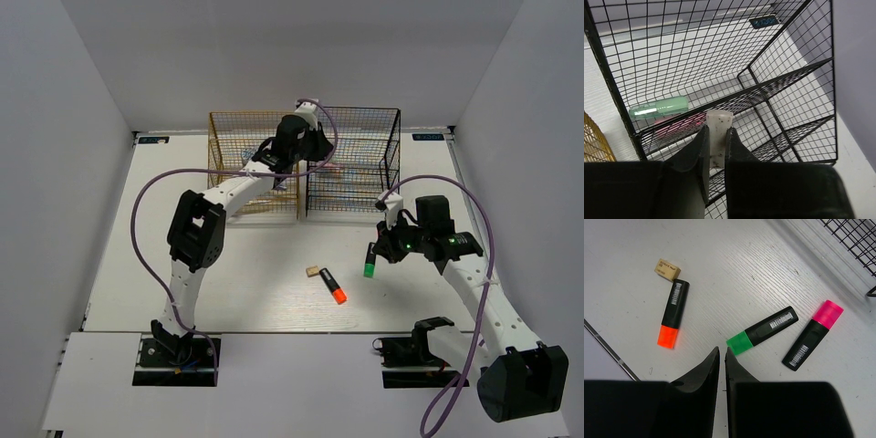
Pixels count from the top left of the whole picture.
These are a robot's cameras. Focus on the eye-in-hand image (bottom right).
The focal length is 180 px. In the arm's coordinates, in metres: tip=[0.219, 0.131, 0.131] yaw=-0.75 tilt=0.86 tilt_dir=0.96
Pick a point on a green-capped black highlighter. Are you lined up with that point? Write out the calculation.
Green-capped black highlighter: at (763, 331)
Spot straight below the gripper: (737, 340)
Gap right in the image ≈ 0.036 m
Gap up in the image ≈ 0.014 m
Image right, in the arm's axes = (cos(yaw), sin(yaw)) = (cos(-0.75), sin(-0.75)) = (0.732, -0.682)
Image up, in the arm's axes = (-sin(yaw), cos(yaw)) = (0.682, 0.732)
Move = gap right × image right + gap up × image up = 0.036 × (0.732, -0.682) + 0.014 × (0.682, 0.732) = (0.036, -0.014) m
Target = tip + move = (0.219, 0.131) + (0.036, -0.014) = (0.255, 0.117) m
Distance to move = √(0.036² + (-0.014)²) = 0.039 m
Lined up (within 0.02 m)? 0.039 ≥ 0.02, so no
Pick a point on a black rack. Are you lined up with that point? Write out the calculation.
Black rack: at (857, 237)
Spot straight below the gripper: (737, 340)
Gap right in the image ≈ 0.158 m
Gap up in the image ≈ 0.140 m
Image right, in the arm's axes = (cos(yaw), sin(yaw)) = (cos(-0.75), sin(-0.75)) = (0.732, -0.682)
Image up, in the arm's axes = (-sin(yaw), cos(yaw)) = (0.682, 0.732)
Move = gap right × image right + gap up × image up = 0.158 × (0.732, -0.682) + 0.140 × (0.682, 0.732) = (0.211, -0.005) m
Target = tip + move = (0.219, 0.131) + (0.211, -0.005) = (0.430, 0.126) m
Distance to move = √(0.211² + (-0.005)²) = 0.211 m
Lined up (within 0.02 m)? 0.211 ≥ 0.02, so no
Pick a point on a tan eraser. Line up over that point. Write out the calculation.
Tan eraser: at (667, 269)
Spot straight below the gripper: (737, 340)
Gap right in the image ≈ -0.106 m
Gap up in the image ≈ 0.105 m
Image right, in the arm's axes = (cos(yaw), sin(yaw)) = (cos(-0.75), sin(-0.75)) = (0.732, -0.682)
Image up, in the arm's axes = (-sin(yaw), cos(yaw)) = (0.682, 0.732)
Move = gap right × image right + gap up × image up = -0.106 × (0.732, -0.682) + 0.105 × (0.682, 0.732) = (-0.006, 0.149) m
Target = tip + move = (0.219, 0.131) + (-0.006, 0.149) = (0.213, 0.280) m
Distance to move = √((-0.006)² + 0.149²) = 0.149 m
Lined up to begin with (within 0.02 m)? 0.149 ≥ 0.02, so no
